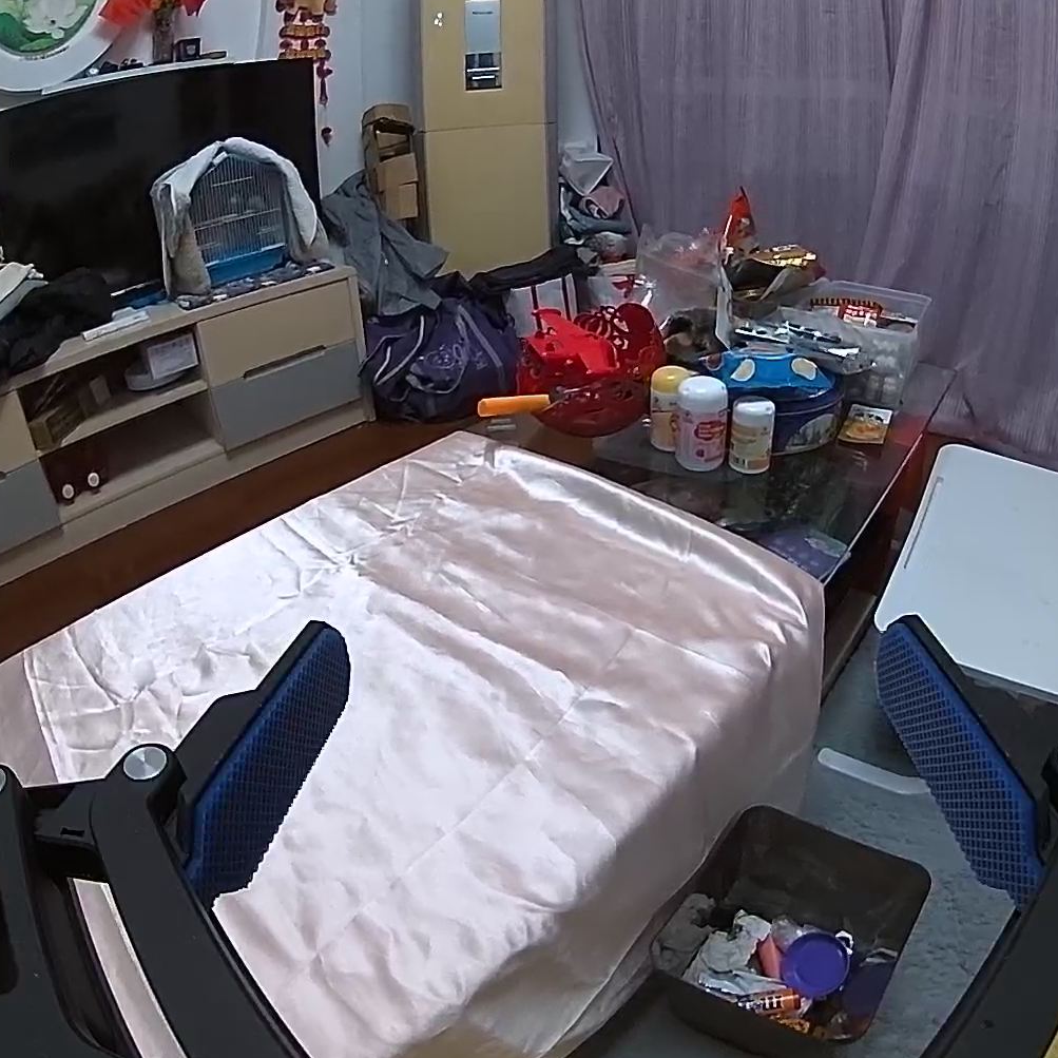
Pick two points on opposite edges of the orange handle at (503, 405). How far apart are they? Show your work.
True span ≈ 9.7 cm
Opposite edges: (475, 408), (552, 402)
Apparent span = √((552 − 475)² + (408 − 402)²) = 77 px
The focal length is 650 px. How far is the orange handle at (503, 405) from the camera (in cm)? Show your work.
Distance from the camera = focal length × true span / apparent span = 650 × 9.7 / 77 = 81.9 cm
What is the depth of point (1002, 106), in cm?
136.8
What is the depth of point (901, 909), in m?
0.43
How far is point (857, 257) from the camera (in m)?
1.86
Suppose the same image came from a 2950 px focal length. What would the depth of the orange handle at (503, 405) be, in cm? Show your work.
Distance from the camera = focal length × true span / apparent span = 2950 × 9.7 / 77 = 371.6 cm
